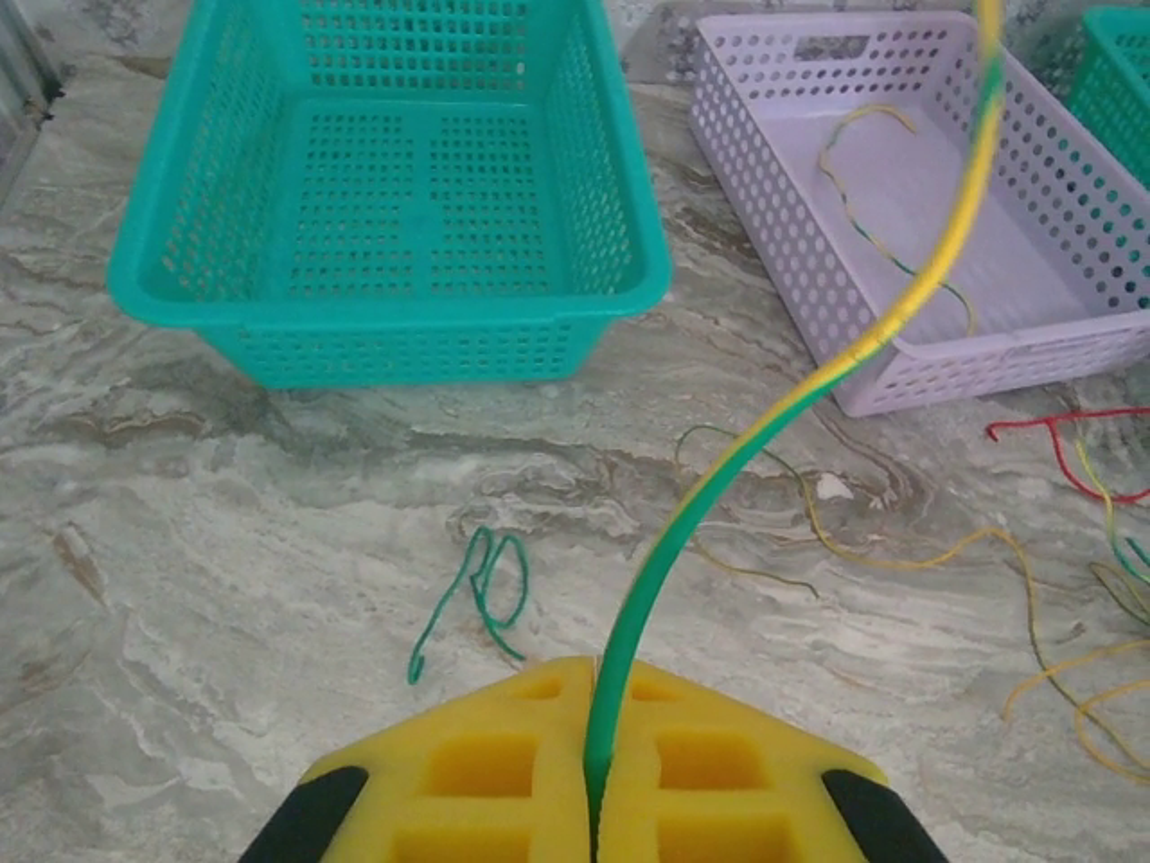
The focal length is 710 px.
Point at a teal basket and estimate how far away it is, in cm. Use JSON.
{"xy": [389, 189], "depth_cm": 51.1}
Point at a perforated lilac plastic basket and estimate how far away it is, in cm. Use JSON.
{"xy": [1052, 270], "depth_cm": 54.1}
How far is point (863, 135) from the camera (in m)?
0.61
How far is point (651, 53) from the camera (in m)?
0.60
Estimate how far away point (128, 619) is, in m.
0.34
